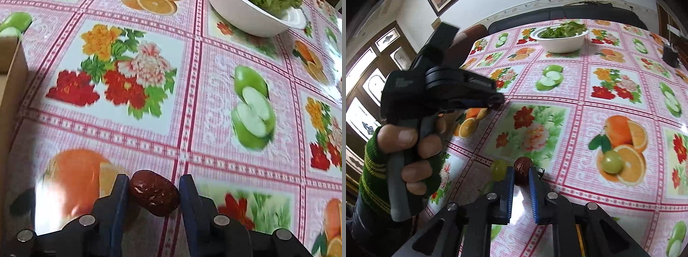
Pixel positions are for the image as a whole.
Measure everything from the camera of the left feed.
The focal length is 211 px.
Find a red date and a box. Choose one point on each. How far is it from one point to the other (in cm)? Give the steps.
Red date: at (155, 197), depth ≈ 11.1 cm
Box: at (9, 107), depth ≈ 11.0 cm
Offset in the image plane ≈ 10.5 cm
Depth offset = 11.1 - 11.0 = 0.1 cm
Distance = sqrt(offset in the image plane^2 + depth offset^2) = sqrt(10.5^2 + 0.1^2) = 10.5 cm
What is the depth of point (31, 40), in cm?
16.0
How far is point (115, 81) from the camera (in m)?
0.159
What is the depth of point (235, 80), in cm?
18.3
